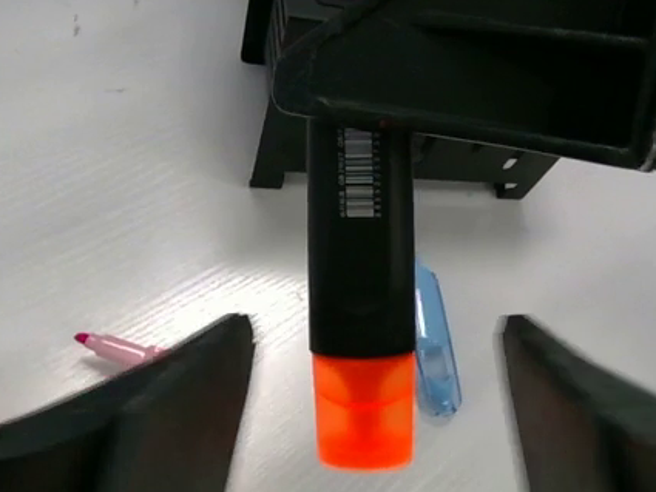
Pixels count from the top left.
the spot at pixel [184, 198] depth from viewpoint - 35.2 centimeters
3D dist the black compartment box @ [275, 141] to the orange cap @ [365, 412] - 20.2 centimeters
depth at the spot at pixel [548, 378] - 9.9 centimeters
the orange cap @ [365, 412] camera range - 15.3 centimeters
